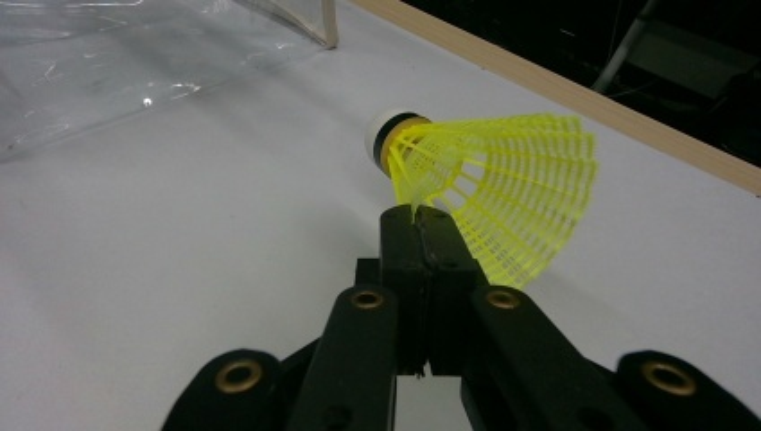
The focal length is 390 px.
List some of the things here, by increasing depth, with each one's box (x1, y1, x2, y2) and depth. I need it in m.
1. yellow badminton shuttlecock: [366, 110, 598, 289]; 0.139 m
2. clear plastic bag: [0, 0, 337, 160]; 0.244 m

